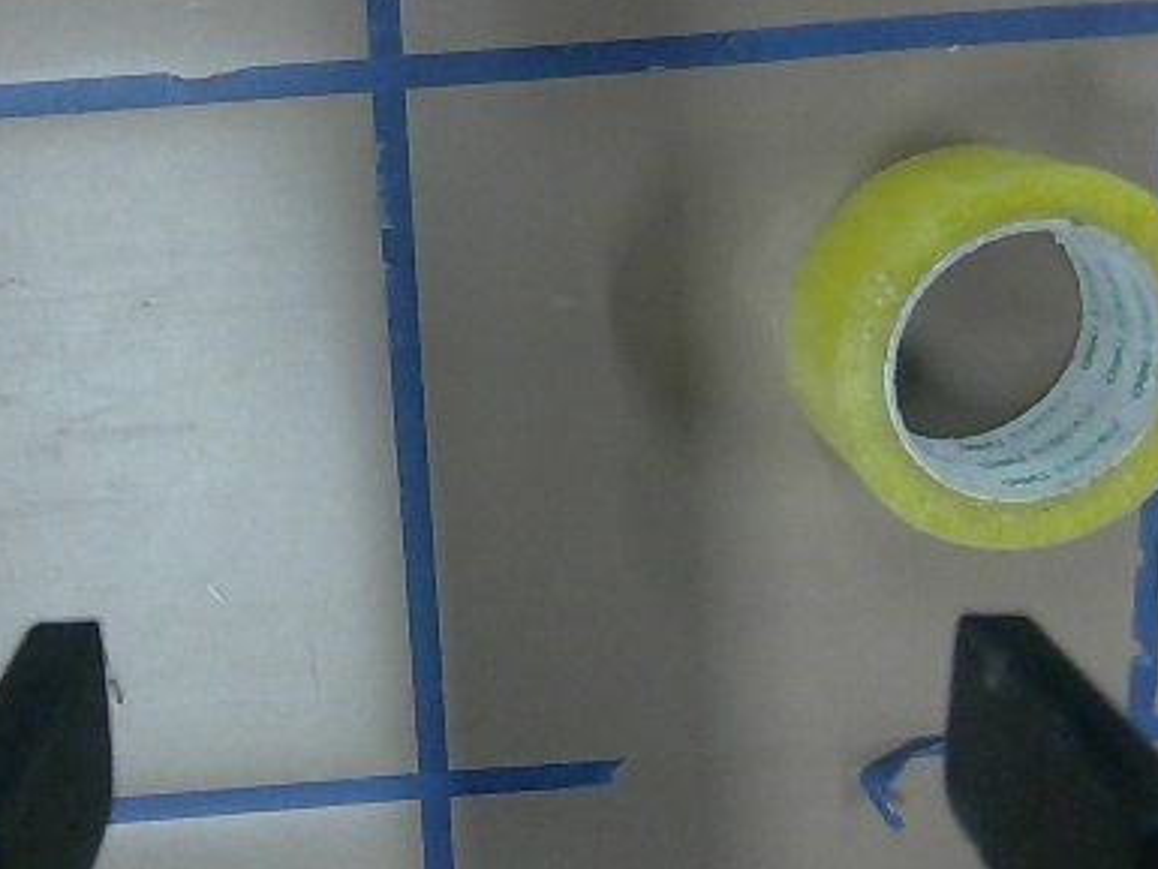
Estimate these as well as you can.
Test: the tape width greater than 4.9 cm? yes
